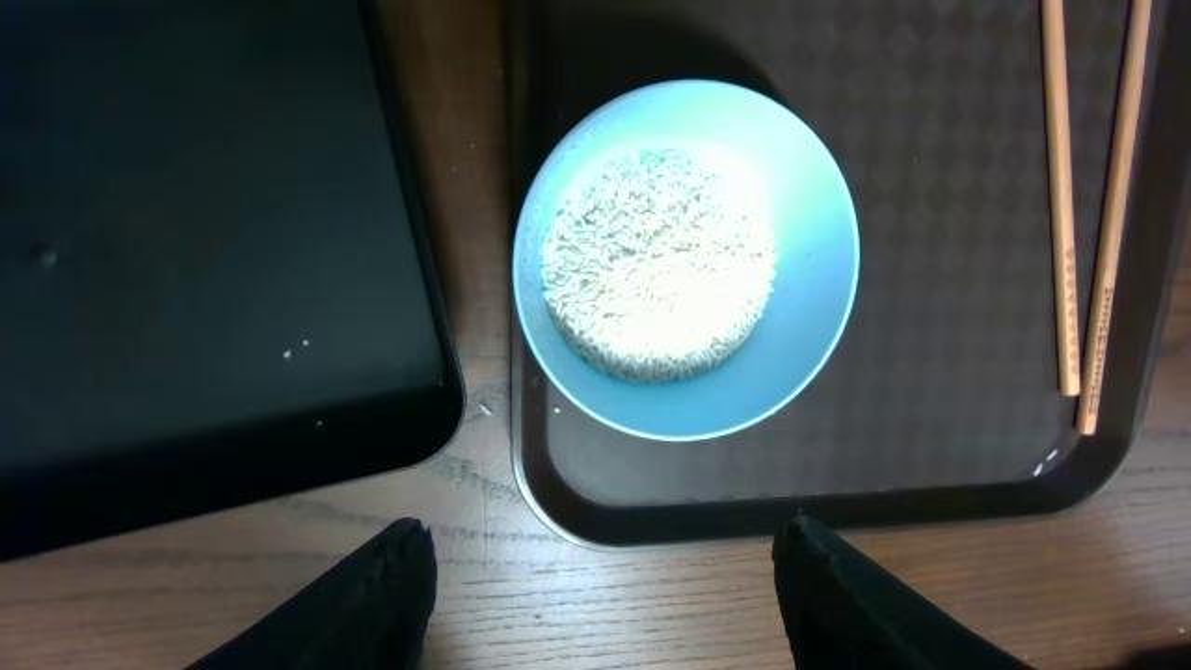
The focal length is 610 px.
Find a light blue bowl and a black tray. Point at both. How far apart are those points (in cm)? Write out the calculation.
Light blue bowl: at (704, 118), depth ≈ 21.4 cm
Black tray: at (923, 436), depth ≈ 28.8 cm
Offset in the image plane ≈ 17.2 cm
Depth offset = 28.8 − 21.4 = 7.4 cm
Distance = √(offset in the image plane² + depth offset²) = √(17.2² + 7.4²) = 18.7 cm
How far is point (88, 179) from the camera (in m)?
0.209
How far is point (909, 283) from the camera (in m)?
0.271
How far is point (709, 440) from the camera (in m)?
0.270
